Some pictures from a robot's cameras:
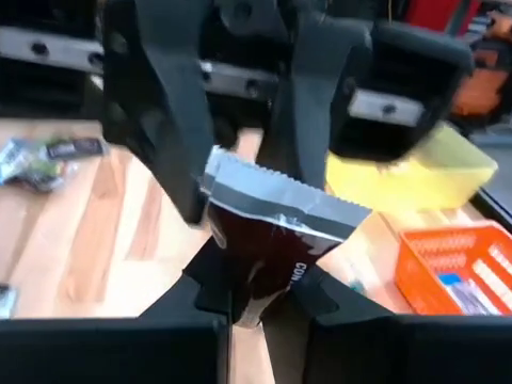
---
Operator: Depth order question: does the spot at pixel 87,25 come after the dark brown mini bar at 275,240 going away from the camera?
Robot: yes
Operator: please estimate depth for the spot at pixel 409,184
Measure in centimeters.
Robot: 42.1 cm
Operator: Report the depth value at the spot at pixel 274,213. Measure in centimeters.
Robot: 6.5 cm
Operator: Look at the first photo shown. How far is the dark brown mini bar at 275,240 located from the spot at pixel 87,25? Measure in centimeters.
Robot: 11.4 cm
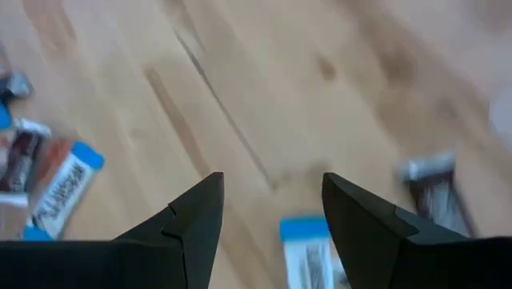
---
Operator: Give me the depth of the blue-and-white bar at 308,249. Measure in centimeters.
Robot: 16.9 cm
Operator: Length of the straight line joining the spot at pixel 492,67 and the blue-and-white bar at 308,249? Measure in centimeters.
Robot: 16.4 cm
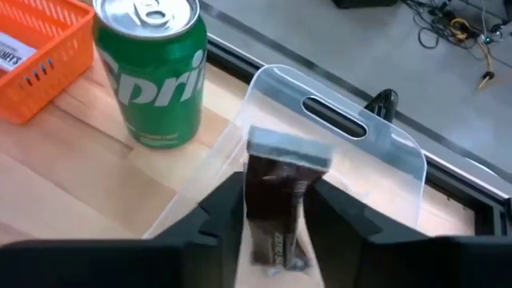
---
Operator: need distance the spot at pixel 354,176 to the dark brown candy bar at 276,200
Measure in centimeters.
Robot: 18.7 cm
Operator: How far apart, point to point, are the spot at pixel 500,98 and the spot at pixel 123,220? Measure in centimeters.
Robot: 243.1 cm
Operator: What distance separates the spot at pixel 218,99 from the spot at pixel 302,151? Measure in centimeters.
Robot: 20.1 cm
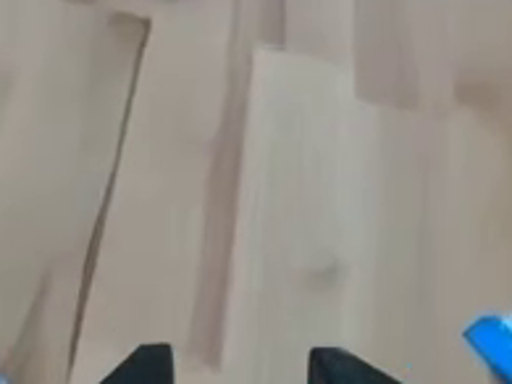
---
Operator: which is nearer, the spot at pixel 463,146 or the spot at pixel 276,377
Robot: the spot at pixel 276,377
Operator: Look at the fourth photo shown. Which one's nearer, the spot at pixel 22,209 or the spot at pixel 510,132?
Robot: the spot at pixel 22,209
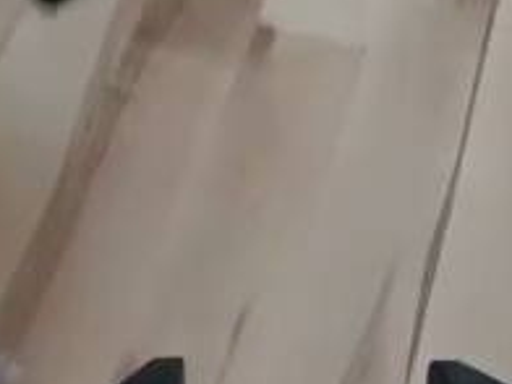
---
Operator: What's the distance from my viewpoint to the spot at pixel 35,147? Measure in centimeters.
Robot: 30.0 cm
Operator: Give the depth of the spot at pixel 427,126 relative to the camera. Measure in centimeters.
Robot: 30.9 cm
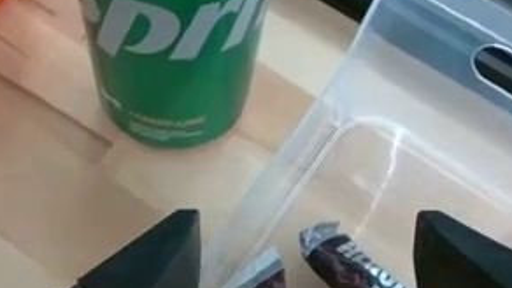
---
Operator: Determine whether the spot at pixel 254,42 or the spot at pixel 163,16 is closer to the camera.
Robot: the spot at pixel 163,16
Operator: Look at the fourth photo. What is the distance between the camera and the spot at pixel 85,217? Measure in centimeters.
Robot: 27.8 cm
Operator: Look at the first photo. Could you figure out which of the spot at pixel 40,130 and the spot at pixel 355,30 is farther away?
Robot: the spot at pixel 40,130
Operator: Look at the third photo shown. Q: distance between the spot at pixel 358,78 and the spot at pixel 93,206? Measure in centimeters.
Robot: 165.1 cm
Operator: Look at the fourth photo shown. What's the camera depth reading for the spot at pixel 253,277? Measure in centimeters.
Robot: 28.0 cm
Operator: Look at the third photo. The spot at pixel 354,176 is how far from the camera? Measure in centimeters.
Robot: 26.1 cm
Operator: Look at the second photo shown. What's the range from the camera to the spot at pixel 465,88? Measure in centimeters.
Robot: 16.6 cm
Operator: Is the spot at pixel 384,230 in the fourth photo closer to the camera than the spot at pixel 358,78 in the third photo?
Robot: yes
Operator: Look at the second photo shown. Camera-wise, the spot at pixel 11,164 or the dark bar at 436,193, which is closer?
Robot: the dark bar at 436,193
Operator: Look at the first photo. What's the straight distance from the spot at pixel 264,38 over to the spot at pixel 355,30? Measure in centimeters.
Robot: 3.2 cm
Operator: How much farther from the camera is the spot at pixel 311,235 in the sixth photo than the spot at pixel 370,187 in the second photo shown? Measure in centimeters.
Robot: 4.2 cm
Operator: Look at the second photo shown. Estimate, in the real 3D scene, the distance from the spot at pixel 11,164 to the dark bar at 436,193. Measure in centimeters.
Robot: 33.6 cm
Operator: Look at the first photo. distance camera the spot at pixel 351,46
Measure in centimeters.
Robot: 12.1 cm
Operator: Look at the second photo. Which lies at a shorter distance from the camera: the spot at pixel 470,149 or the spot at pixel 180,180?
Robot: the spot at pixel 470,149
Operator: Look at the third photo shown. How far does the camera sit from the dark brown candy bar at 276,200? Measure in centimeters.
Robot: 9.9 cm
